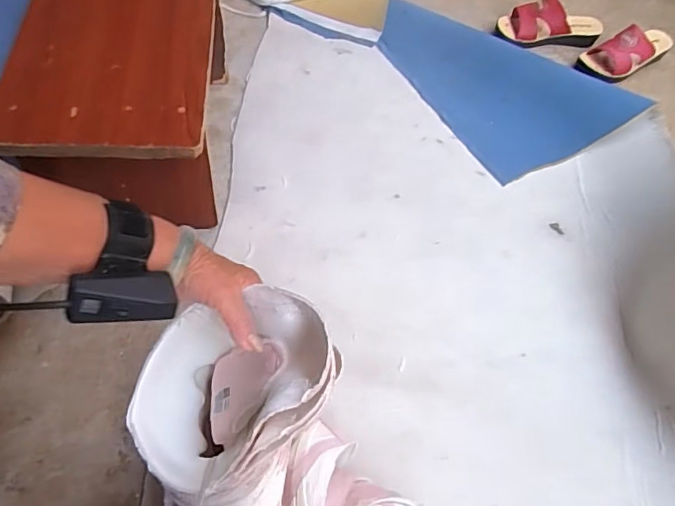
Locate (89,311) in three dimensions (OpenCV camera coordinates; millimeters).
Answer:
(-166, 39, 342)

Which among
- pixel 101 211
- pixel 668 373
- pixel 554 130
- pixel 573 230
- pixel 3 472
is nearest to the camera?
pixel 101 211

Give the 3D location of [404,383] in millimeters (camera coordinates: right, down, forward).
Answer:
(94, 185, 734)

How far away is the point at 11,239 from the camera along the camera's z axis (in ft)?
1.01

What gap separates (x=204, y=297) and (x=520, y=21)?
38.23 inches

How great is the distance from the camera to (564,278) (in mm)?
829

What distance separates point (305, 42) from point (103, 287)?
2.888 ft

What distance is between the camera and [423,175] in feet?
3.02

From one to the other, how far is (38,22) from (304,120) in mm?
445

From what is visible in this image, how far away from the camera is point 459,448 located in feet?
2.28

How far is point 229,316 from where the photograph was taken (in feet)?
1.36

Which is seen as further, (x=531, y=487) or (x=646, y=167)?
(x=646, y=167)

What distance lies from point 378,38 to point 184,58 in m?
0.54

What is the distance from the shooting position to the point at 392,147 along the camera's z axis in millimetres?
945

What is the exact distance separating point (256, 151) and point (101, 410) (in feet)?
1.61

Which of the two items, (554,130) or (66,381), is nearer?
(66,381)

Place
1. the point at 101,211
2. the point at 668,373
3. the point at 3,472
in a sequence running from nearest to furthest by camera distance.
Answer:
the point at 101,211
the point at 3,472
the point at 668,373

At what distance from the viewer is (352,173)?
35.70 inches

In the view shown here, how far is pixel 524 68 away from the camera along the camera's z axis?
0.99m

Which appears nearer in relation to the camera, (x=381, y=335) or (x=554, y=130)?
(x=381, y=335)

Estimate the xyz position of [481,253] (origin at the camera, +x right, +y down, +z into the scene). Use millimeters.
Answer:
(232, 1, 842)

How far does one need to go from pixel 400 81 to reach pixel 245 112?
312 millimetres

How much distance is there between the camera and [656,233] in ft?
2.68
